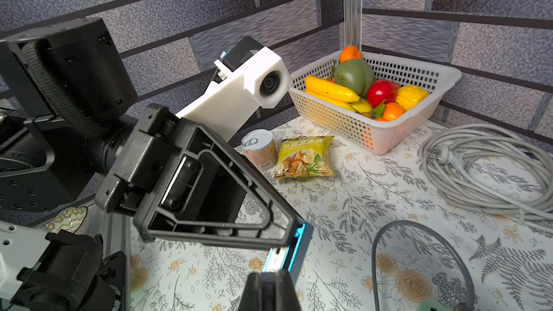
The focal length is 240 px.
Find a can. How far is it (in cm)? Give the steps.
Position in the image: (258, 142)
Endpoints: (253, 130), (268, 168)
Size in pixels = √((268 - 253)² + (168 - 130)²) = 41 px
Actual size ≈ 9.1 cm
Depth = focal length · actual size / size in pixels = 240 · 9.1 / 41 = 53.3 cm
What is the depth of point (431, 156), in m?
0.474
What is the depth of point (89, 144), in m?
0.201
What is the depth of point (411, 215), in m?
0.414
